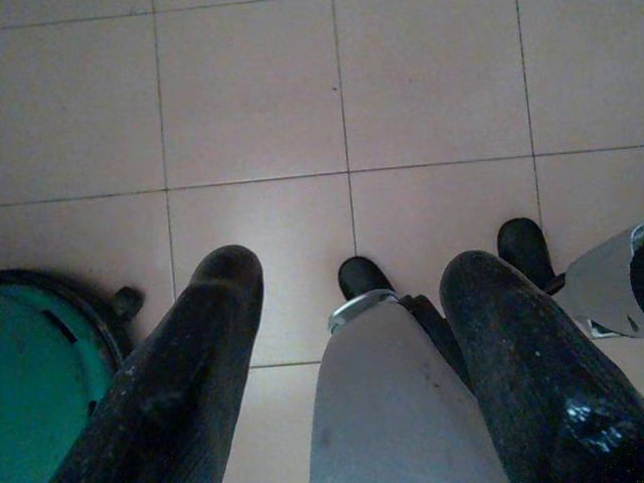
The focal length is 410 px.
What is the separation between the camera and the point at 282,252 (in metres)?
0.648

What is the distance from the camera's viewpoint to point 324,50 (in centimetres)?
63.9

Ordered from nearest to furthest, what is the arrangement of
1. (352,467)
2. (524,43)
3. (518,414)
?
(518,414) → (352,467) → (524,43)

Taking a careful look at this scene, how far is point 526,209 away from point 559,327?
0.629 metres

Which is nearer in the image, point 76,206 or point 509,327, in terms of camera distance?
point 509,327

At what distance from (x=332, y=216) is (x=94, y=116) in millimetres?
421

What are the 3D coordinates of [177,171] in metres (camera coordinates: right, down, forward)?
(-0.235, -0.106, 0.652)

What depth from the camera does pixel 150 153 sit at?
25.77 inches

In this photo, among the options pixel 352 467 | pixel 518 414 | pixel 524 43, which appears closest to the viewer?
pixel 518 414

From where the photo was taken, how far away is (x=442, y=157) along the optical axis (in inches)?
24.81

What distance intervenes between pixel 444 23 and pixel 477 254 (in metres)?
0.650

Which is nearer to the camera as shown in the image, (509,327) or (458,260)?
(509,327)

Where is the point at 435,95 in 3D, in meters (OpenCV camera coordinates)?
(0.174, -0.222, 0.632)

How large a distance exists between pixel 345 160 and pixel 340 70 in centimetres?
14.1

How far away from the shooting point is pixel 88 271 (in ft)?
2.173

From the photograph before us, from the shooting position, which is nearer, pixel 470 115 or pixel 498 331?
pixel 498 331

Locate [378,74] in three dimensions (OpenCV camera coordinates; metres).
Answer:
(0.086, -0.255, 0.636)

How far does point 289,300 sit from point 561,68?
55.6cm

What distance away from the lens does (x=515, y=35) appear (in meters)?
0.625

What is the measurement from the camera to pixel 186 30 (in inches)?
25.55

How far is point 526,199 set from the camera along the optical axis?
62.8cm

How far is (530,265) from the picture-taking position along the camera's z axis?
1.926ft

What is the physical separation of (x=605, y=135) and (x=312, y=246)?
484 mm
